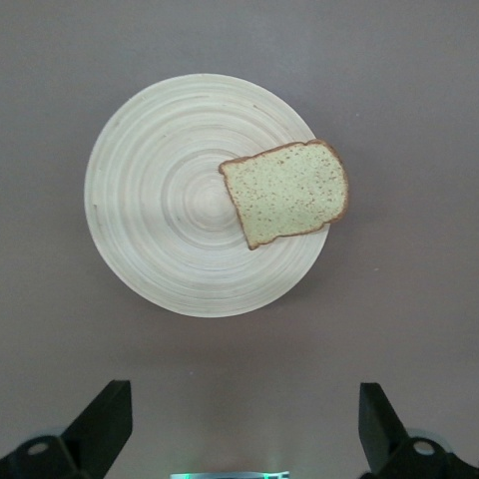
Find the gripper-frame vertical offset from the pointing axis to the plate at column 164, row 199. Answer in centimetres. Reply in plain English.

The up/down offset of the plate at column 164, row 199 from the tool axis, in the gripper's own frame, is 9.0 centimetres up.

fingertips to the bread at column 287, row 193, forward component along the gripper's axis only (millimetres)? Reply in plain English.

The remaining forward travel before the fingers are even with the bread at column 287, row 193 is 314 millimetres.

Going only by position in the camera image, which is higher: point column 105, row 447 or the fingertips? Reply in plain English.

The fingertips are higher in the camera image.

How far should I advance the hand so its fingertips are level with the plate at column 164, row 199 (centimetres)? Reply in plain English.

In the gripper's forward direction, the gap from the tips to the plate at column 164, row 199 measures 33.9 centimetres.

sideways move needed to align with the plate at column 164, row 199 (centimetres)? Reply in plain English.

The left/right displacement of the plate at column 164, row 199 relative to the tool tip is 12.8 centimetres left.

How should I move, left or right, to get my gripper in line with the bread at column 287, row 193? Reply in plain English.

To center on the bread at column 287, row 193, the arm must translate right.

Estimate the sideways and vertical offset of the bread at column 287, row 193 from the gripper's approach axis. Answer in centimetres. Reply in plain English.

The sideways and vertical offset from the gripper's axis to the bread at column 287, row 193 is 2.9 centimetres right and 9.6 centimetres up.

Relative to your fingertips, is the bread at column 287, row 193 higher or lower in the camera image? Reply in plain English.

The bread at column 287, row 193 is higher in the camera image.

